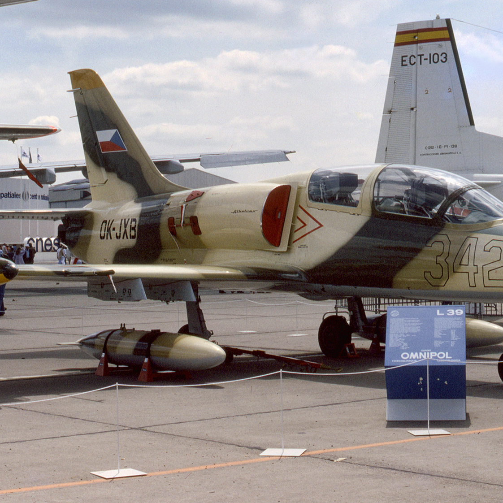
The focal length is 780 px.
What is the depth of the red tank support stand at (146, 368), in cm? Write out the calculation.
Opposite edges: (147, 358), (145, 382)
Actual size ≈ 34.1 cm
Size in the image = √((147 − 145)² + (382 − 358)²) = 24 px
Distance = focal length × actual size / size in the image = 780 × 34.1 / 24 = 1108.2 cm
